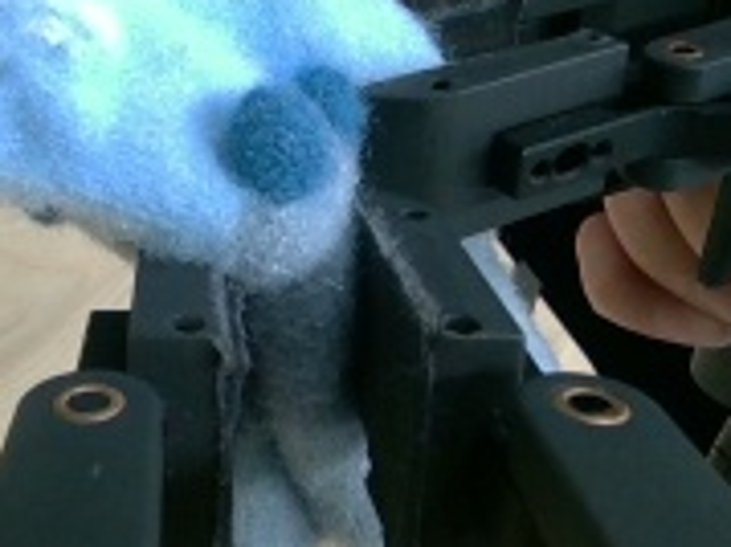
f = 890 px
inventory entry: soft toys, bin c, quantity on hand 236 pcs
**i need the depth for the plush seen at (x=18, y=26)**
73 millimetres

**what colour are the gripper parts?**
the gripper parts are black.

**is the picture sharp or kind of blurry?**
kind of blurry and low-res

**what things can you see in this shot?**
a fuzzy blue and white item, gripper parts, someone's fingers

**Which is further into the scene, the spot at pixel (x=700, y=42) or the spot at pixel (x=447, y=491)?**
the spot at pixel (x=700, y=42)

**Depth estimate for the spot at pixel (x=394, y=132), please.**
109 millimetres

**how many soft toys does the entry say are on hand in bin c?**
the entry says there are 236 pcs on hand.

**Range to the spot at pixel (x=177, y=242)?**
80 millimetres

